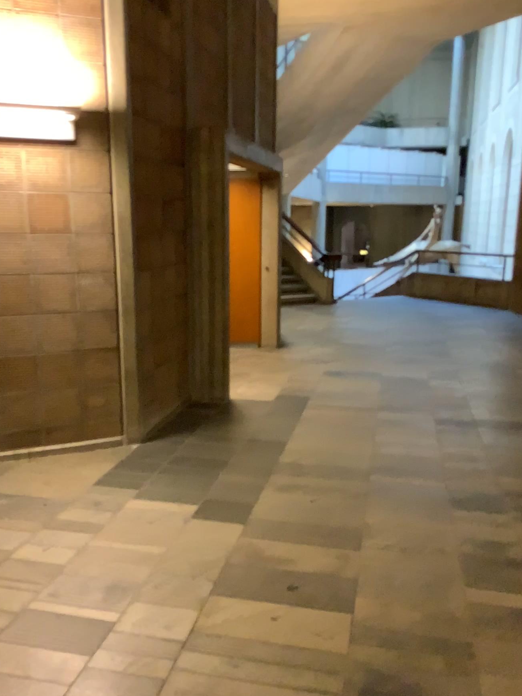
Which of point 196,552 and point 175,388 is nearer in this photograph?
point 196,552

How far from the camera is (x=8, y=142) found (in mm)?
3740

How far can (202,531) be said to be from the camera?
317 centimetres

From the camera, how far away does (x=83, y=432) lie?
4.28 m

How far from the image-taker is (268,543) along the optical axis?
10.0 feet

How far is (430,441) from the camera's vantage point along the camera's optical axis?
4.52 metres

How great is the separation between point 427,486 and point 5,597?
2379 millimetres

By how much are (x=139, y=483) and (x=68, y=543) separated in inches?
28.8

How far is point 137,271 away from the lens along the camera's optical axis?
4.29 m

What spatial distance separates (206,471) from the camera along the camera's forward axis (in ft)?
12.9

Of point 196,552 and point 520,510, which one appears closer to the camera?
point 196,552

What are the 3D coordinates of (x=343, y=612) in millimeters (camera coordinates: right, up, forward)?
(334, -1072, 2527)

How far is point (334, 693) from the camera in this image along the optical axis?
2.09m

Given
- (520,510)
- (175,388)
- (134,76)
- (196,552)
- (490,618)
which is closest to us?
(490,618)

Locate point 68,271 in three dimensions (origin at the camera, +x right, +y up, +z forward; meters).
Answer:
(-1.24, 0.49, 4.03)

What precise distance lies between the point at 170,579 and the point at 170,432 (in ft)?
6.31

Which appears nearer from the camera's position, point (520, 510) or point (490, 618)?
point (490, 618)

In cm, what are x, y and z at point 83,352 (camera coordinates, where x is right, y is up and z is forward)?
(-118, -3, 417)

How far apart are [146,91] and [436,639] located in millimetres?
3621

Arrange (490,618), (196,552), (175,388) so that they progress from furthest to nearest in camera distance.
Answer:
(175,388) > (196,552) > (490,618)

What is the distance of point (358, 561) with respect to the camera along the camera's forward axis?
2.91 metres

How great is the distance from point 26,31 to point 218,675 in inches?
140

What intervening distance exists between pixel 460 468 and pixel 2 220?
327cm
